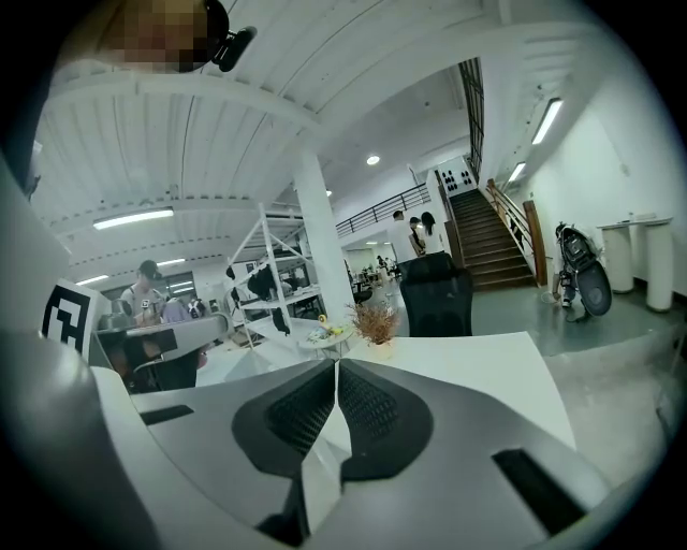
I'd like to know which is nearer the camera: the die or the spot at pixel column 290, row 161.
I can't answer that: there isn't a die in the photo.
